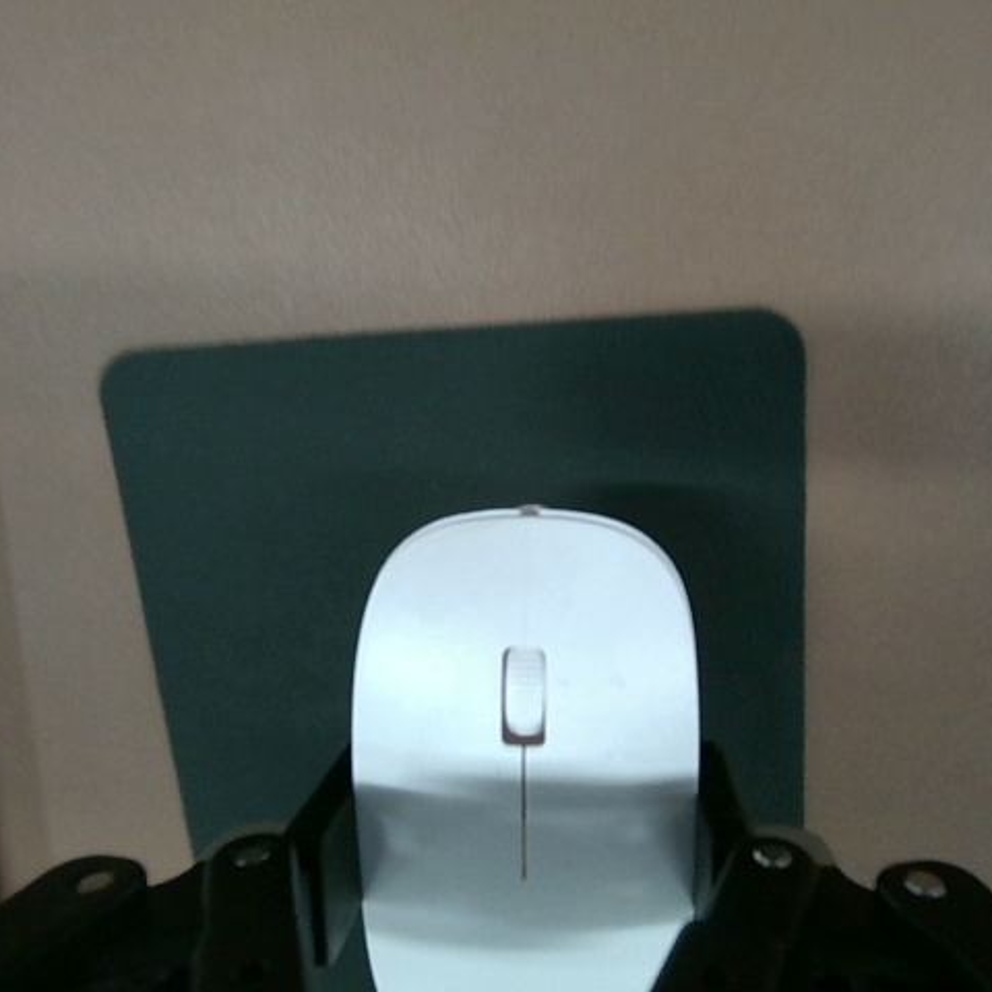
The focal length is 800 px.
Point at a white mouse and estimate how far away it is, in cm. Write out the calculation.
Position in the image: (528, 714)
Edge pixels: (352, 749), (697, 749)
Apparent size = 697 - 352 = 345 px
Real size ≈ 5.4 cm
Depth = focal length * real size / apparent size = 800 * 5.4 / 345 = 12.5 cm
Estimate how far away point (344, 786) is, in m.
0.138
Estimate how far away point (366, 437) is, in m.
0.183
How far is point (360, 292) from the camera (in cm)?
17.5
